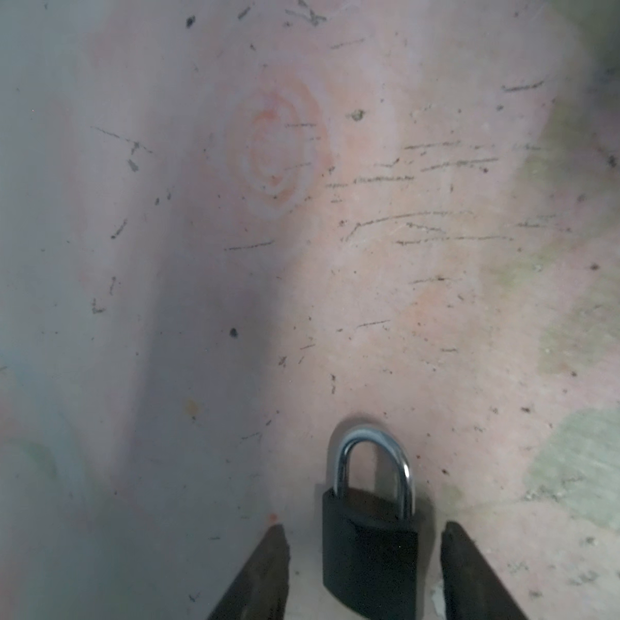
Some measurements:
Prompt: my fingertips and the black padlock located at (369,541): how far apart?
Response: approx. 0.005 m

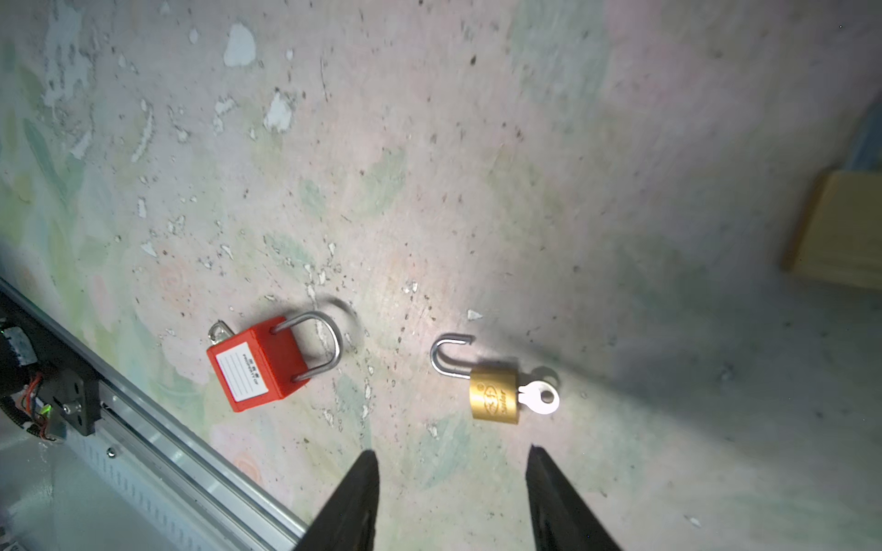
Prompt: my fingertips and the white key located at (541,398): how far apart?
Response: approx. 0.055 m

